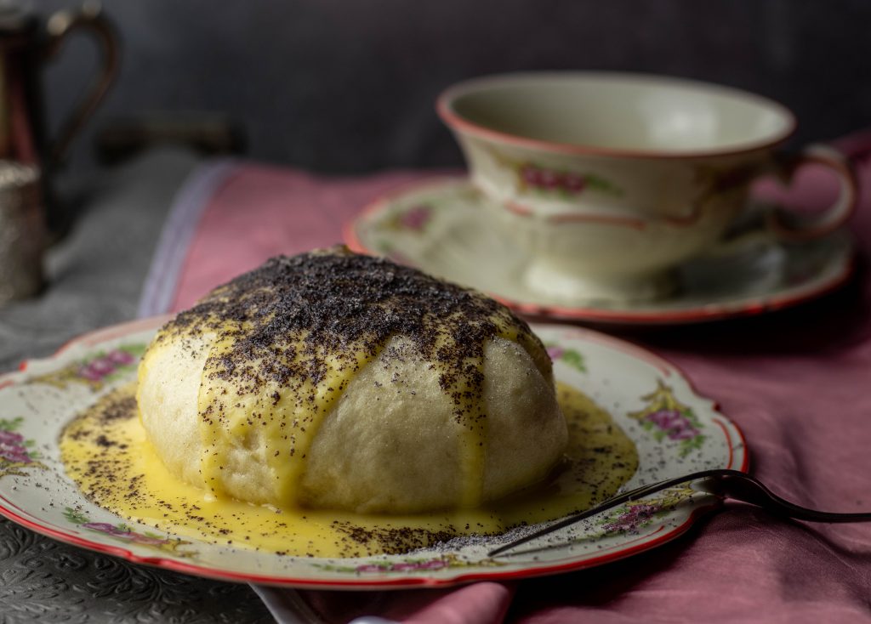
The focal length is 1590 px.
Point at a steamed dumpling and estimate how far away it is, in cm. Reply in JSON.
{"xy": [350, 391], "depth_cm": 33.5}
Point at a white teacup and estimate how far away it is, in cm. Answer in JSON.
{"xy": [625, 173], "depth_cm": 44.9}
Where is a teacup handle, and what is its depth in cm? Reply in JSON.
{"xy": [820, 219], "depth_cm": 49.9}
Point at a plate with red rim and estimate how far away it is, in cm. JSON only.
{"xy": [498, 264], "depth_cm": 50.3}
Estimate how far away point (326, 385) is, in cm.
33.4
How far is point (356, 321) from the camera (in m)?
0.35
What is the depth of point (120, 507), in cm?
33.1
